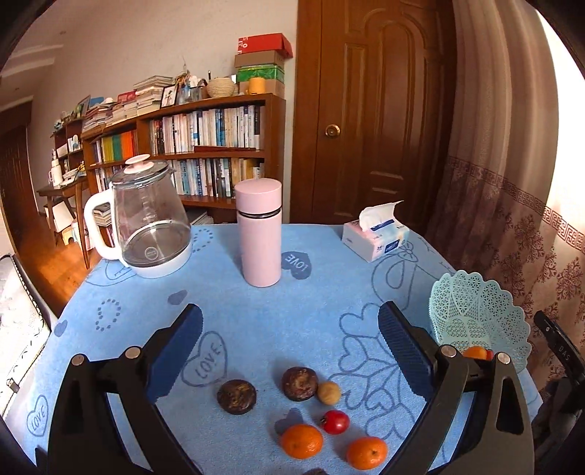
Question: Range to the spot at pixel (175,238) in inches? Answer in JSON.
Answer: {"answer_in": 14.1}

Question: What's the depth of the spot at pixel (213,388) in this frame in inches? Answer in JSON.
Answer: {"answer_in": 8.1}

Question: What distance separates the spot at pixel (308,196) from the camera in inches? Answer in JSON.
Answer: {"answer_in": 48.1}

